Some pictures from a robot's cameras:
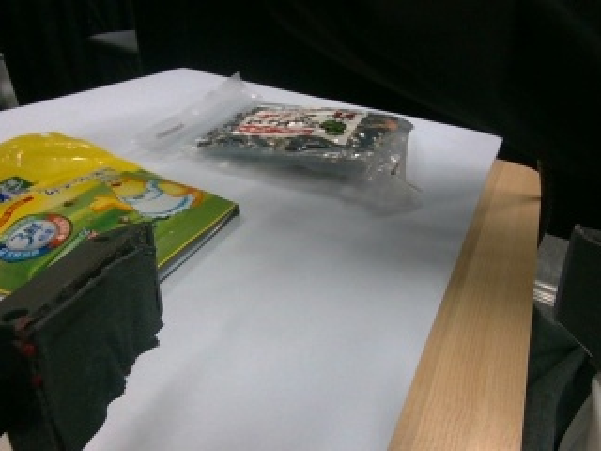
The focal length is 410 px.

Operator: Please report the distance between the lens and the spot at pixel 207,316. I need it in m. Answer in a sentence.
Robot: Seen from the camera, the spot at pixel 207,316 lies at a depth of 0.228 meters.
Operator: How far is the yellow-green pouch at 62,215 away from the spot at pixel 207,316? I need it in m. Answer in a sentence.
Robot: The distance from the yellow-green pouch at 62,215 to the spot at pixel 207,316 is 0.119 meters.
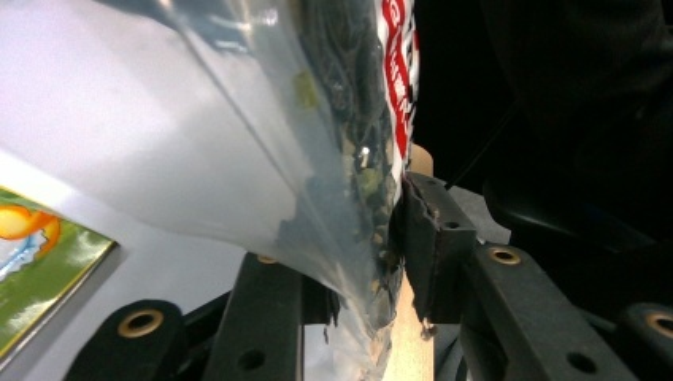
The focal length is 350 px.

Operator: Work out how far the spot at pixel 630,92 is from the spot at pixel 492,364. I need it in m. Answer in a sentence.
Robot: The Euclidean distance from the spot at pixel 630,92 to the spot at pixel 492,364 measures 0.303 meters.
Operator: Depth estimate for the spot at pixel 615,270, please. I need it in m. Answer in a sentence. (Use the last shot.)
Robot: The camera sees the spot at pixel 615,270 at a depth of 0.291 meters.
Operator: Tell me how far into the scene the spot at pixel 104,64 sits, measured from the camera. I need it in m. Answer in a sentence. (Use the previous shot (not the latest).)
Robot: The camera sees the spot at pixel 104,64 at a depth of 2.112 meters.
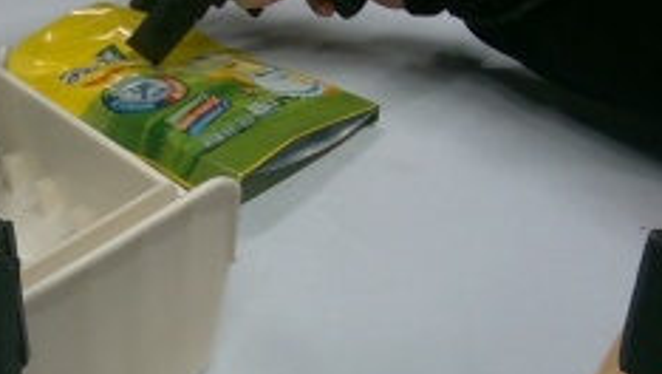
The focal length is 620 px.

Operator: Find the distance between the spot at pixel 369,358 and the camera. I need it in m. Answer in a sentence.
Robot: From where the picture was taken, the spot at pixel 369,358 is about 0.224 meters away.
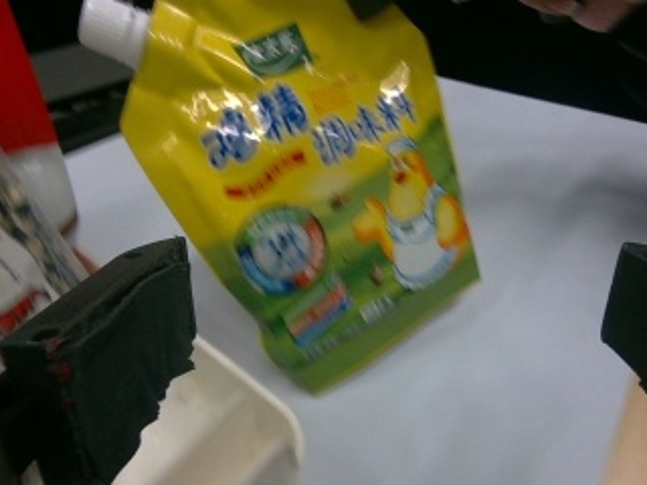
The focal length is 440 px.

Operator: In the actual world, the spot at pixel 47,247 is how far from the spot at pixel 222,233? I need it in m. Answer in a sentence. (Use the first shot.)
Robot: The estimated distance from the spot at pixel 222,233 to the spot at pixel 47,247 is 0.104 meters.
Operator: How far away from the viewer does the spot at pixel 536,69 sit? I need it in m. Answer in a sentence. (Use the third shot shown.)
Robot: The spot at pixel 536,69 has a depth from the camera of 0.390 meters.
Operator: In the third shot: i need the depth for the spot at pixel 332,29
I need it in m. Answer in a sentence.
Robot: The distance from the camera to the spot at pixel 332,29 is 0.460 meters.
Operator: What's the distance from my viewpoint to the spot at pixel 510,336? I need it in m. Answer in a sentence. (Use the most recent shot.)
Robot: The spot at pixel 510,336 is at a depth of 0.253 meters.
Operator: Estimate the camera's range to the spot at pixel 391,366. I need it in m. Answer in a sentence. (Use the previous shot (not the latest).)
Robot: From where the picture was taken, the spot at pixel 391,366 is about 0.223 meters away.
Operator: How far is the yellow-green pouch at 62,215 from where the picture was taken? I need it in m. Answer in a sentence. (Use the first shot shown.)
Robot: The depth of the yellow-green pouch at 62,215 is 0.262 meters.
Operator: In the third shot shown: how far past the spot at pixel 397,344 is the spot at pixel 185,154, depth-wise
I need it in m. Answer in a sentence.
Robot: Taking the spot at pixel 397,344 as the reference, the spot at pixel 185,154 is farther away by 0.044 meters.
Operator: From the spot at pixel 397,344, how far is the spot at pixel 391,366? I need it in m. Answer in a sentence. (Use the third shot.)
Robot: The straight-line distance between the spot at pixel 397,344 and the spot at pixel 391,366 is 0.011 meters.
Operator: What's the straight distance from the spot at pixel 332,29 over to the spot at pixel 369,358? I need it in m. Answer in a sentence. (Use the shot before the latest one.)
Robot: Taking depth into account, the spot at pixel 332,29 and the spot at pixel 369,358 are 0.296 meters apart.
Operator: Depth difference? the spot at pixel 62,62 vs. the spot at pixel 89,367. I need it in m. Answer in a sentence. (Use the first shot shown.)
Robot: The distance from the camera to the spot at pixel 62,62 exceeds that to the spot at pixel 89,367 by 2.042 meters.
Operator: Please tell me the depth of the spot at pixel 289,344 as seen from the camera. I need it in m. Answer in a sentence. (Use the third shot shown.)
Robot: The spot at pixel 289,344 appears at a camera distance of 0.222 meters.
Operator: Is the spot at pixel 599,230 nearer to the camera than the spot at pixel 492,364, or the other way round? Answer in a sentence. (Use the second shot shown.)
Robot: Comparing how far the spot at pixel 492,364 and the spot at pixel 599,230 are from the camera, the nearer is the spot at pixel 492,364.
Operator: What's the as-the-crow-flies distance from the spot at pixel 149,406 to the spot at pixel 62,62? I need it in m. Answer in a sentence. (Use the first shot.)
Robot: The direct distance between the spot at pixel 149,406 and the spot at pixel 62,62 works out to 2.409 meters.
